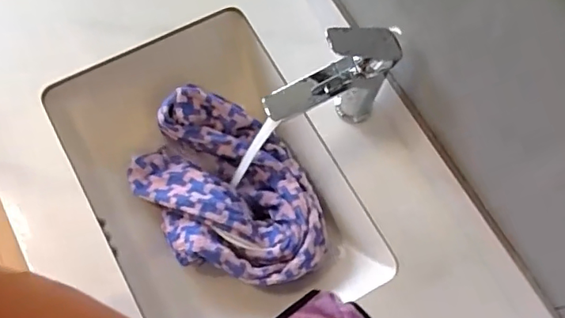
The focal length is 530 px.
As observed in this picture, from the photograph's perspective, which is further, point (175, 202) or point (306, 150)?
point (306, 150)

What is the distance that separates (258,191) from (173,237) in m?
0.13

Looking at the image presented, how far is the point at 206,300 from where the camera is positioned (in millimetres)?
706

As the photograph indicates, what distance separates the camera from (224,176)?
0.75 meters

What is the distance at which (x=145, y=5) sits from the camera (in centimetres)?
73.8

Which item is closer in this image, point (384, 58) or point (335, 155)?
point (384, 58)

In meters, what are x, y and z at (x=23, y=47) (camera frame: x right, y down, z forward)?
(-0.351, -0.151, 0.712)

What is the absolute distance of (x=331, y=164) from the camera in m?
0.76

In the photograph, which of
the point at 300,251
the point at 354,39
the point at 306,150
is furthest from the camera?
the point at 306,150

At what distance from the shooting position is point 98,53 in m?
0.72

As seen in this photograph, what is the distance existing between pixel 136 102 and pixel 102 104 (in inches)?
1.84

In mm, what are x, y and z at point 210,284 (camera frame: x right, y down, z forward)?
(-99, 172, 723)

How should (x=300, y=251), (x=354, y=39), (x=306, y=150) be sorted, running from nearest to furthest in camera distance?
1. (x=354, y=39)
2. (x=300, y=251)
3. (x=306, y=150)

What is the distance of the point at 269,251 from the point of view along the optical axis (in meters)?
0.69

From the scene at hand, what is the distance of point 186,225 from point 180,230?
0.01m

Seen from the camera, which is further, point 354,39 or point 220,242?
point 220,242

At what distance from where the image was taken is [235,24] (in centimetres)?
77.0

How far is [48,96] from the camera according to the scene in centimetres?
70.6

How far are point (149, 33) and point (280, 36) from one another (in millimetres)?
183

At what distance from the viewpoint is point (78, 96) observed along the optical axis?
720 mm

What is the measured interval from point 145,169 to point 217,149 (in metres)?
0.11

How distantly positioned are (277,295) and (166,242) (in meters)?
0.17

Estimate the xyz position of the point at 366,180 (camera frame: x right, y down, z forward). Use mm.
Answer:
(109, 28, 683)
